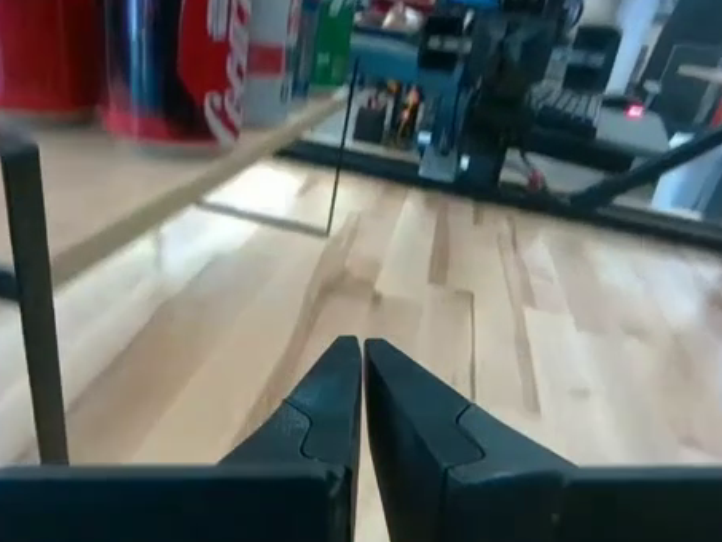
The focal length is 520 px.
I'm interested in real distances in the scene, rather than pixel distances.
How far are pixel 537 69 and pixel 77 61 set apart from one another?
42.9cm

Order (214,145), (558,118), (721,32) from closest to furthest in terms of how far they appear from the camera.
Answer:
1. (214,145)
2. (558,118)
3. (721,32)

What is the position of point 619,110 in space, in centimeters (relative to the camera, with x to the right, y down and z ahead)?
(64.7, -40.4, 135.6)

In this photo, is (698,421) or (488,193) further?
(488,193)

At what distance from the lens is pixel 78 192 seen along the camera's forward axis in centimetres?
17.7

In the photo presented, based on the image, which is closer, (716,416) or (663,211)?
(716,416)

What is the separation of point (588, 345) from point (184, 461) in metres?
0.335

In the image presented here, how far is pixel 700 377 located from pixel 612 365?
0.072 metres

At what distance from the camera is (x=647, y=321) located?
1.644 ft

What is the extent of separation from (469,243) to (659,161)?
0.295 metres

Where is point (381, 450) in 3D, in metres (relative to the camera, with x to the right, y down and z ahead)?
(0.003, 0.031, 0.089)

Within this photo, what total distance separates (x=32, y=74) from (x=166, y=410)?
0.187 m

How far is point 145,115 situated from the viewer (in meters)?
0.209

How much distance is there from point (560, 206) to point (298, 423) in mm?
724

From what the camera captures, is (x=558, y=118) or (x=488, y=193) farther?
(x=558, y=118)

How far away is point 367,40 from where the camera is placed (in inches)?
45.86

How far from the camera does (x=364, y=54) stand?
1124 millimetres

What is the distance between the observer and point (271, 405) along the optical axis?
309 mm

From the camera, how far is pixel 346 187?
69.1 centimetres

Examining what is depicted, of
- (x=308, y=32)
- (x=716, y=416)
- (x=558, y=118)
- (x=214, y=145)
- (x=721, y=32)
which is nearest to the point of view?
(x=214, y=145)

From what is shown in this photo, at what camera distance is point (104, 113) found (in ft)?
0.726

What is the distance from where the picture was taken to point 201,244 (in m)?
0.475

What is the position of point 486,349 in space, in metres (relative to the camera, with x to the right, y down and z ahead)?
(0.096, 0.061, 0.407)
